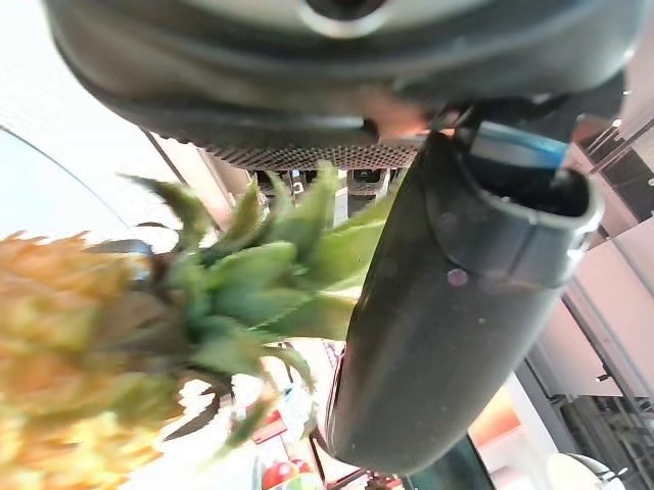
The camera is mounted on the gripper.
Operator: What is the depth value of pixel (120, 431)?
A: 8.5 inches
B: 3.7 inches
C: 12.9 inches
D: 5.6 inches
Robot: B
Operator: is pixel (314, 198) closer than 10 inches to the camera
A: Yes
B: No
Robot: A
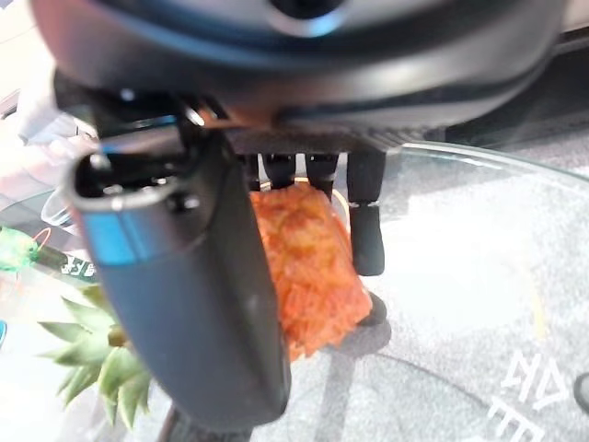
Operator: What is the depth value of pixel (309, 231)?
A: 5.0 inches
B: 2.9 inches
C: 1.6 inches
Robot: A
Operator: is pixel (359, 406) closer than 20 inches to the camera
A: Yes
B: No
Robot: A
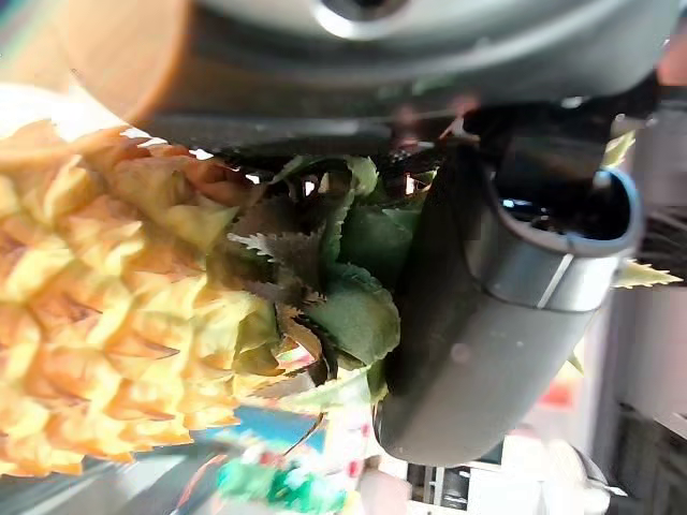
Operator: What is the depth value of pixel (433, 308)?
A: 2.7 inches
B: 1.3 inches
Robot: A
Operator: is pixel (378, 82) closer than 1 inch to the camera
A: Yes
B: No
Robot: B
